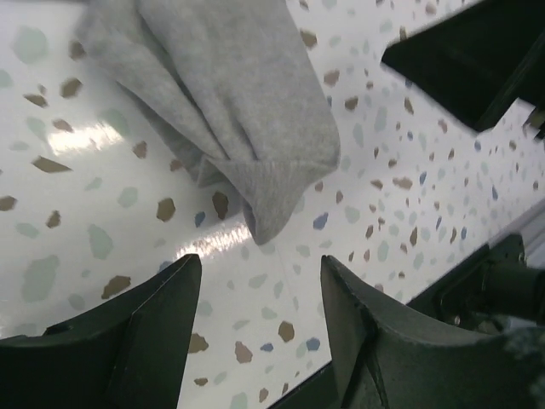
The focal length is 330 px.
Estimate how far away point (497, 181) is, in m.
0.449
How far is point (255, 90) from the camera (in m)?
0.189
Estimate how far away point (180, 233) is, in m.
0.228
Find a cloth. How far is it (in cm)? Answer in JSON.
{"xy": [220, 70], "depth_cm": 18.3}
